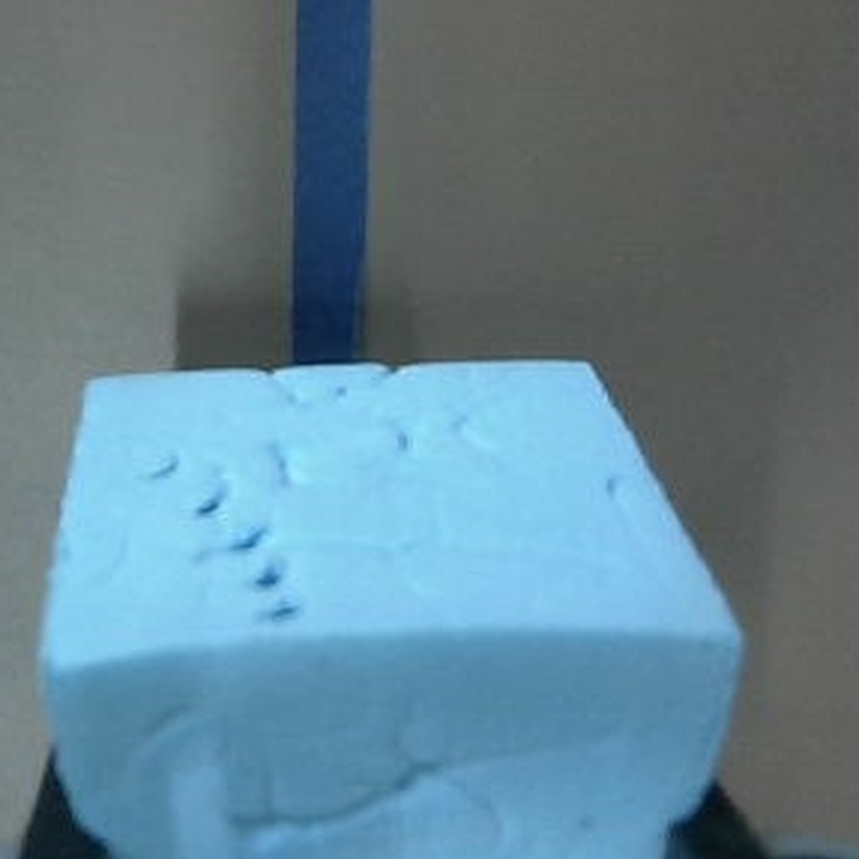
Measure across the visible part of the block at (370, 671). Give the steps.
True size ≈ 6.0 cm
Edge pixels: (43, 671), (734, 671)
Size in pixels = 734 - 43 = 691 px
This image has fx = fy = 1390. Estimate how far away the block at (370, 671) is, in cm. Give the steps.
Depth = focal length × true size / size in pixels = 1390 × 6.0 / 691 = 12.1 cm
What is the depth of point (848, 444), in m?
0.183
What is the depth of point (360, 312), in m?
0.182
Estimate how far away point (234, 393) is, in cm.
17.1
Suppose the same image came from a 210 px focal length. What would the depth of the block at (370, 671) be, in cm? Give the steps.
Depth = focal length × true size / size in pixels = 210 × 6.0 / 691 = 1.8 cm
